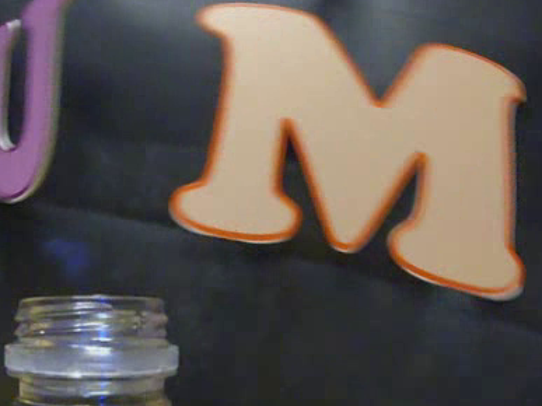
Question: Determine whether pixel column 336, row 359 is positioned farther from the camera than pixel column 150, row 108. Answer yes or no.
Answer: no

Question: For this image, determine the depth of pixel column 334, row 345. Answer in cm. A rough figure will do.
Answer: approximately 47 cm

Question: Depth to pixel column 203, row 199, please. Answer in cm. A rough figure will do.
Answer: approximately 52 cm

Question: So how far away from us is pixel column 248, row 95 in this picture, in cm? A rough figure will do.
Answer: approximately 54 cm

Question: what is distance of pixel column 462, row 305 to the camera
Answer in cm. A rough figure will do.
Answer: approximately 46 cm

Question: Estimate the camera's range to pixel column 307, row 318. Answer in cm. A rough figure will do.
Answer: approximately 48 cm

